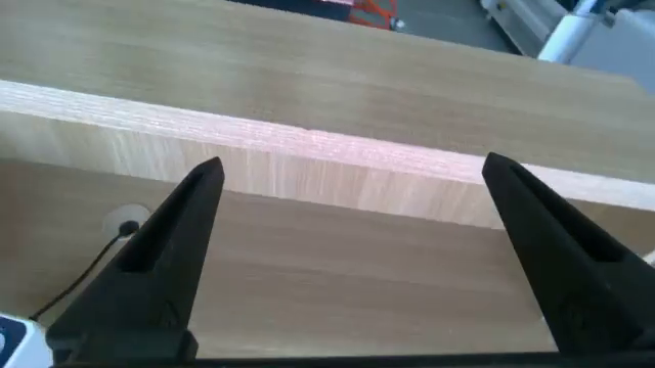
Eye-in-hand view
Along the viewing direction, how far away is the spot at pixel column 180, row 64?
0.269 meters.
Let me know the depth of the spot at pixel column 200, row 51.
0.292 meters.
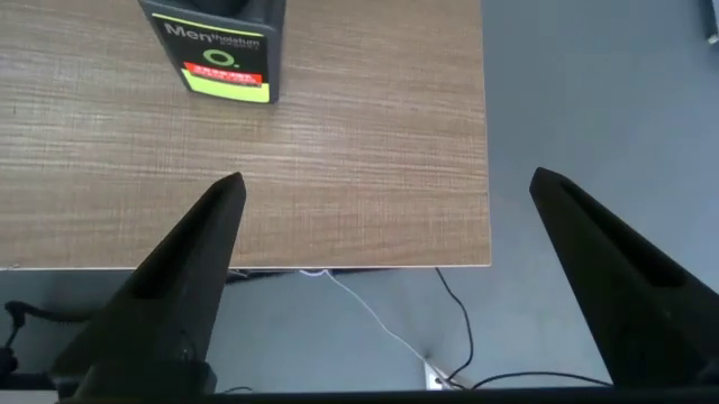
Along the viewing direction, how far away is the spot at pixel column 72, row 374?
0.061 meters.
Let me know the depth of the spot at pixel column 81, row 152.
0.241 meters.
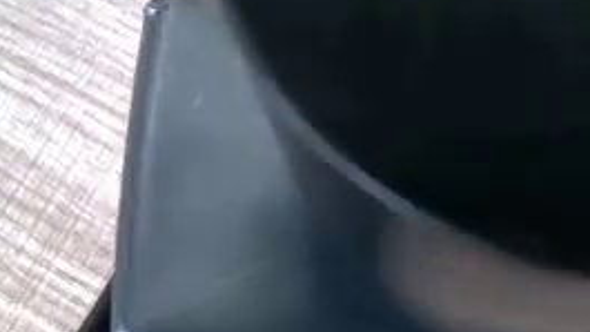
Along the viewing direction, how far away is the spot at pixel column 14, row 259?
0.189 meters.
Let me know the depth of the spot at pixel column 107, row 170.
0.191 meters.
